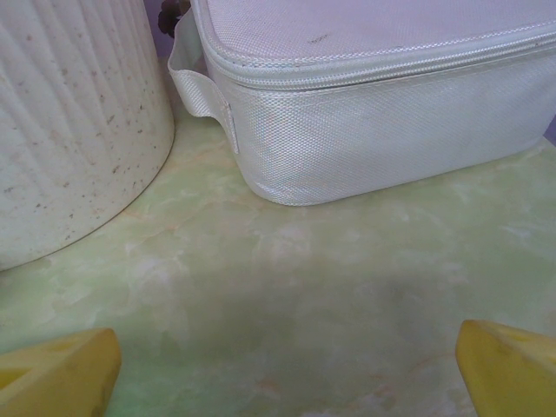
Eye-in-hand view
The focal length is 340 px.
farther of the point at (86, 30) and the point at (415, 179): the point at (415, 179)
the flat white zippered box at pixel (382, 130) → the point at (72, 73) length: 15.3 cm
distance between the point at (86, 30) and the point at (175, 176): 10.2 cm
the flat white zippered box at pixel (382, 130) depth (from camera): 17.7 cm
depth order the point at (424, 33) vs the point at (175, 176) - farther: the point at (175, 176)
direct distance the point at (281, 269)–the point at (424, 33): 13.5 cm
